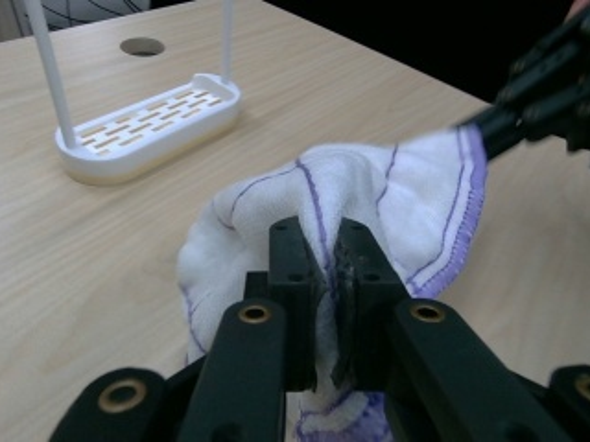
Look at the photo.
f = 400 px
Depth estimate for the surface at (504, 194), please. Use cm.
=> 37.1 centimetres
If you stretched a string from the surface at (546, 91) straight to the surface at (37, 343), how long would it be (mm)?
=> 310 millimetres
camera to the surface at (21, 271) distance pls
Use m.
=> 0.234 metres
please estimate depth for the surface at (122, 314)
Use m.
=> 0.227 metres
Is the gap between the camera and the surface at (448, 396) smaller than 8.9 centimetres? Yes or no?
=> yes
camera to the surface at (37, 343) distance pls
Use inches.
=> 8.2 inches
